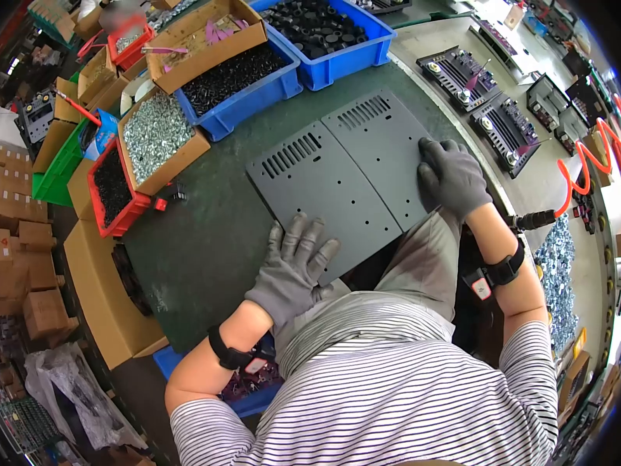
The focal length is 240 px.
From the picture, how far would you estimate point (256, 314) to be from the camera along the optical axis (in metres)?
0.304

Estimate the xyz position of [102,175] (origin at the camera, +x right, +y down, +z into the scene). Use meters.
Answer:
(-0.477, -0.141, 0.384)

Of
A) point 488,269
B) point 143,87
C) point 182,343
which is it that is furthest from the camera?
point 143,87

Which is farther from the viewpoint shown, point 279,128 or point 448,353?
point 279,128

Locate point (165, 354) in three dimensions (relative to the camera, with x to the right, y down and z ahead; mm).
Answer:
(-453, 388, 581)

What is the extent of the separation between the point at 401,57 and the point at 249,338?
0.624 m

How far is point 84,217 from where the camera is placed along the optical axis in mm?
589

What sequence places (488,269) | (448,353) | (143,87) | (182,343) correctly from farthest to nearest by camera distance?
(143,87) → (182,343) → (488,269) → (448,353)

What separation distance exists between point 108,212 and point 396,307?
618 millimetres

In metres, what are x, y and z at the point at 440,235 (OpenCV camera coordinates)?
(0.304, 0.004, 0.499)

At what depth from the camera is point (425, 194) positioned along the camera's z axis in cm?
34.7

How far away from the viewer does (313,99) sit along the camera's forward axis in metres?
0.390

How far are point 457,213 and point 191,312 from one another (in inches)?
18.36

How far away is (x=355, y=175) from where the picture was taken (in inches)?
14.19

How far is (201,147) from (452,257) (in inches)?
23.12

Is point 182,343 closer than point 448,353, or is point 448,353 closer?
point 448,353

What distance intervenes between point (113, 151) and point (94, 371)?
2264mm

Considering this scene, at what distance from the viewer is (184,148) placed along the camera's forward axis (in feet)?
1.161

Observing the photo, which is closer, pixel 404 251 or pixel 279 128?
pixel 279 128

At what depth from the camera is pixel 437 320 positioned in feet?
1.300

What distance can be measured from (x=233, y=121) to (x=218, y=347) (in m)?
0.375

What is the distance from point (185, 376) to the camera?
262mm

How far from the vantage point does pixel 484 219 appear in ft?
0.855
